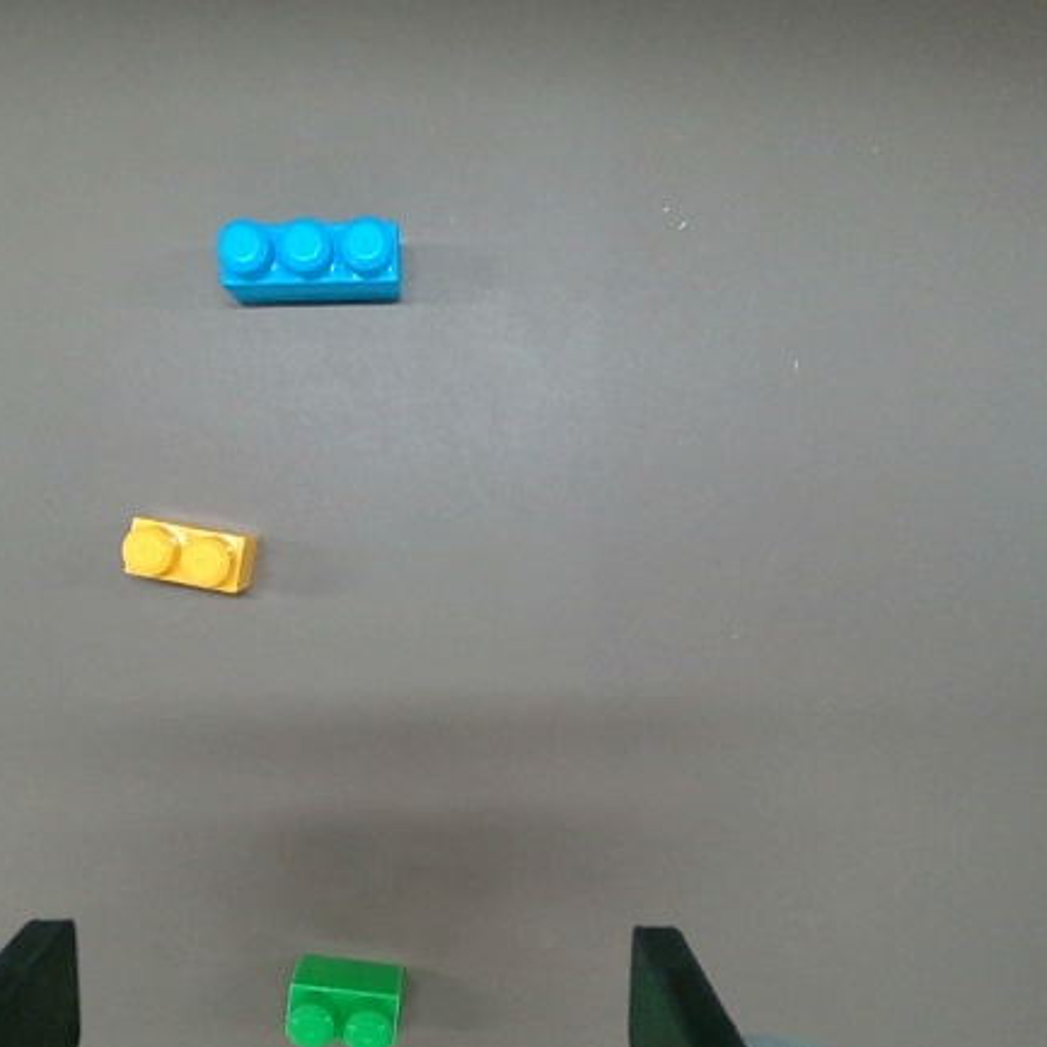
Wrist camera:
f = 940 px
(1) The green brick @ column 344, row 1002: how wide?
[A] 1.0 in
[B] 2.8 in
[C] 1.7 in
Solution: C
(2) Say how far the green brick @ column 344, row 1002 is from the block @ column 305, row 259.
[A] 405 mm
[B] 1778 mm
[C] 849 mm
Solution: A
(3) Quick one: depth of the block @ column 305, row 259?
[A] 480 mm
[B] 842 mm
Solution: A
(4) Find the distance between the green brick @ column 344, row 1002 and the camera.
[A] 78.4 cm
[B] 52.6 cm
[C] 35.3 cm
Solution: B
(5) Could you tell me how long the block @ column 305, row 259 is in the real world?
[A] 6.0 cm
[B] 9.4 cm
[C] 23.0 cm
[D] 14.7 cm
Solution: B
